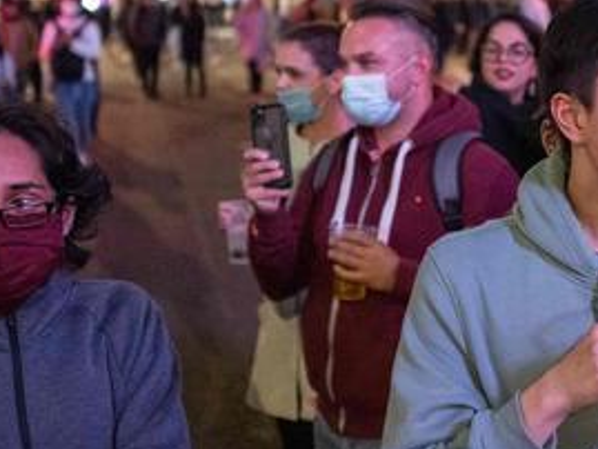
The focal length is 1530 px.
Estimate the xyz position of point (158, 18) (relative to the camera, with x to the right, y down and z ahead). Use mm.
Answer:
(-2695, -3979, 29928)

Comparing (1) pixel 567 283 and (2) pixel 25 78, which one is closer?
(1) pixel 567 283

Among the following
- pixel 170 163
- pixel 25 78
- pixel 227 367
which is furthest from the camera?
pixel 25 78

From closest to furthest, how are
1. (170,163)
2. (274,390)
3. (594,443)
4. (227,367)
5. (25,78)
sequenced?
1. (594,443)
2. (274,390)
3. (227,367)
4. (170,163)
5. (25,78)

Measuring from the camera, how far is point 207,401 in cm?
838

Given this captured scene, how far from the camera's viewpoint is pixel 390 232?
13.8 feet

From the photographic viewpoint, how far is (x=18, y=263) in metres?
2.87

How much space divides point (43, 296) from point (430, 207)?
1530mm

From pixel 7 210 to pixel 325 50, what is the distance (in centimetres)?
277

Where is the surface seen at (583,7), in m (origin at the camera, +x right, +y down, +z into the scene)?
(0.48, -0.37, 2.55)

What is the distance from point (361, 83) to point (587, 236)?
1774 millimetres

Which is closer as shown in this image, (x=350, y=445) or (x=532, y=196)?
(x=532, y=196)

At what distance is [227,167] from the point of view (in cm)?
1860

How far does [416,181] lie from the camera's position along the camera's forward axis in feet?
14.0

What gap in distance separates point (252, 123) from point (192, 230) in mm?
9954

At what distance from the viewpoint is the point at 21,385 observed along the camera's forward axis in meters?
2.84

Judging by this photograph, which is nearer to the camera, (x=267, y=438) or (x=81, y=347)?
(x=81, y=347)

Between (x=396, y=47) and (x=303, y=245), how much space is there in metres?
0.64

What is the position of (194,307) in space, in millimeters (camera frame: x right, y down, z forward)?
(-726, 583, 10862)

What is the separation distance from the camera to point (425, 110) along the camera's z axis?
4393 millimetres

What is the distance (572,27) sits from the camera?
2555 millimetres

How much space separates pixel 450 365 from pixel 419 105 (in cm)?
194

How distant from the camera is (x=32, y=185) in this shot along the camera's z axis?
117 inches
